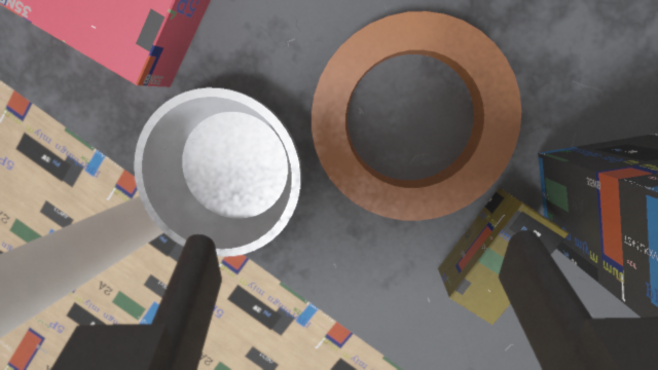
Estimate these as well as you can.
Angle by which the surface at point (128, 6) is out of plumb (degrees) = 90
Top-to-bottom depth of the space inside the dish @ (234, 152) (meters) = 0.033
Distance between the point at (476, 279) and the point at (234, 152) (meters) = 0.162
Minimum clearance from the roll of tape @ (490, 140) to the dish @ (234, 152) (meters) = 0.010
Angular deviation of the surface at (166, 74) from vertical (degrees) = 0
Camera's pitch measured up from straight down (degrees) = 13
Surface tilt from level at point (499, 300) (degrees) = 0
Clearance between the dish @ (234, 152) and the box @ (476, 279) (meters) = 0.099
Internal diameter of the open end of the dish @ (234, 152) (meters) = 0.088
